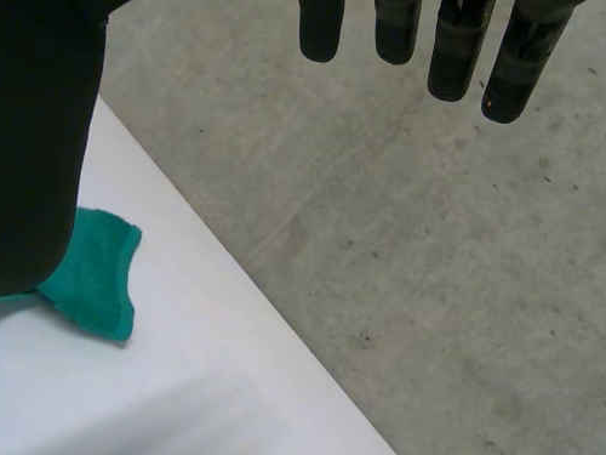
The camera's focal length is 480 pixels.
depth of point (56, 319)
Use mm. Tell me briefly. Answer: It's 400 mm away.
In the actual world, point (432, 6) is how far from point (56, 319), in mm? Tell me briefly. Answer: Around 589 mm.
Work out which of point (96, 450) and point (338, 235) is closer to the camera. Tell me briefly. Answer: I'd say point (96, 450).
